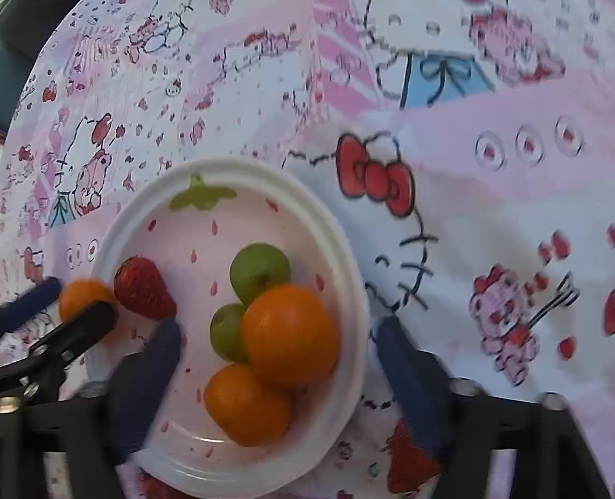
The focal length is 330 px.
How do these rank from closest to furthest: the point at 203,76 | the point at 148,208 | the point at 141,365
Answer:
1. the point at 141,365
2. the point at 148,208
3. the point at 203,76

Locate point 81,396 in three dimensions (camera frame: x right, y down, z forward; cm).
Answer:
(-5.9, 4.1, 6.7)

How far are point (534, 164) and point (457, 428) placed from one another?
0.382ft

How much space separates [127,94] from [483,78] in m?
0.30

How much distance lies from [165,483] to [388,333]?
167 millimetres

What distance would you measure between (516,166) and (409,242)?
6.2 centimetres

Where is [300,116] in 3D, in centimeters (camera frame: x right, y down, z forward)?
(-0.3, -7.4, 17.6)

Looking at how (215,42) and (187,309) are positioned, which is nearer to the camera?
(187,309)

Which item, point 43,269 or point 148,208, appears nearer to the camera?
point 148,208

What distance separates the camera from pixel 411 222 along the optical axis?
144 mm

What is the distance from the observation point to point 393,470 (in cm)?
11.1

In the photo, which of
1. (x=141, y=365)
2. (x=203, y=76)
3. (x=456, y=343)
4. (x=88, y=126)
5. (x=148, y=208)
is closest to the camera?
(x=141, y=365)

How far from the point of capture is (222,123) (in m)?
0.20

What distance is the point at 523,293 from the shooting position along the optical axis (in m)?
0.12

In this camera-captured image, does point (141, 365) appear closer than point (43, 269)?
Yes

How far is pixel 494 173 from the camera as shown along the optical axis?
128mm

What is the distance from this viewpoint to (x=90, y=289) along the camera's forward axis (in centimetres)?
17.1

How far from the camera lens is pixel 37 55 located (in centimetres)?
33.8

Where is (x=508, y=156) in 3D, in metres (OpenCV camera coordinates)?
(0.092, -0.041, 0.126)

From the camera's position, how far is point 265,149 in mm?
182

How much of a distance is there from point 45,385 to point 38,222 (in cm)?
24.9

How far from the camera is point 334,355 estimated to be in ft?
0.45

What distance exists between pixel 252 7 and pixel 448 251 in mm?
251
